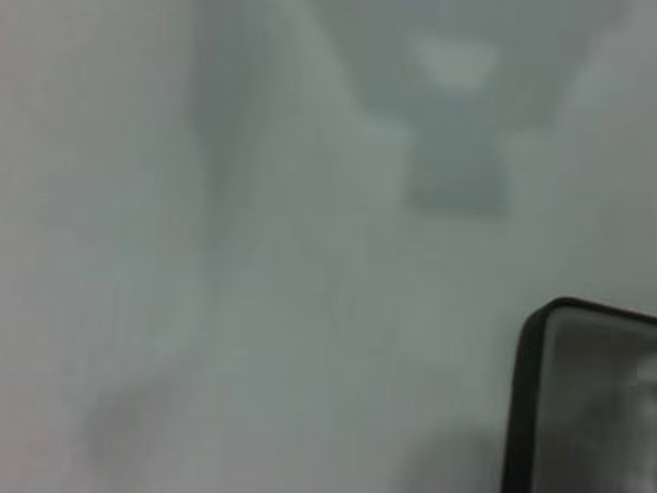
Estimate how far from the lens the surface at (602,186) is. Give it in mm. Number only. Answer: 270
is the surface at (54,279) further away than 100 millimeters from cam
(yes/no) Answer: Yes
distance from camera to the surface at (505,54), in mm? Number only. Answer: 275
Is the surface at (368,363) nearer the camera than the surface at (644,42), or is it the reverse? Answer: surface at (368,363)
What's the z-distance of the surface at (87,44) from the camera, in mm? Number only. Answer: 251
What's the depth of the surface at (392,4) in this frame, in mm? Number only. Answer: 273
